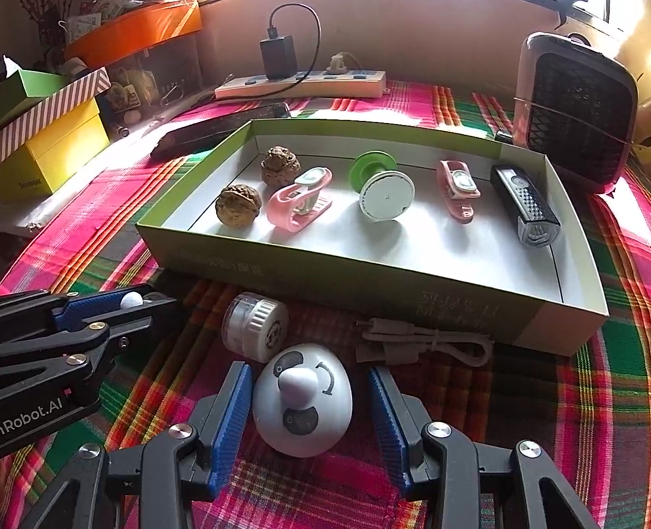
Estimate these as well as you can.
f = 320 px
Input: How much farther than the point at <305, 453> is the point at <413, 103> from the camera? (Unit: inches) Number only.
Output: 10.6
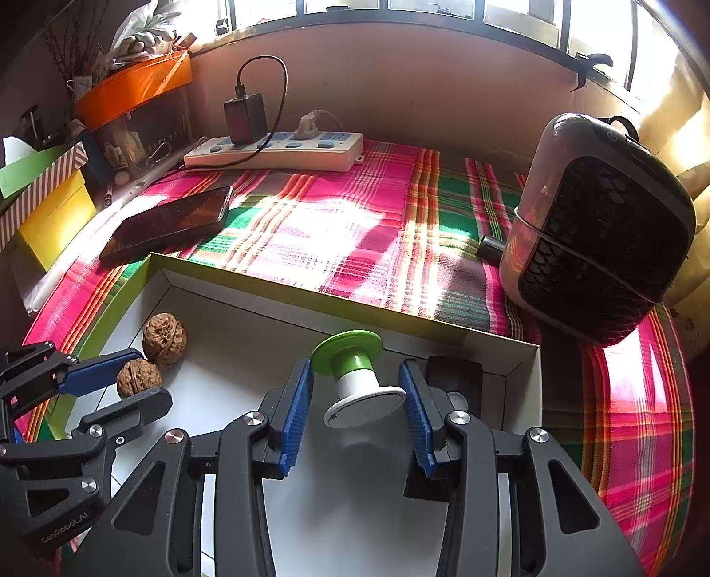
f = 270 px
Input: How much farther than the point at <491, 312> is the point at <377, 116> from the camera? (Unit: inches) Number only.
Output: 7.8
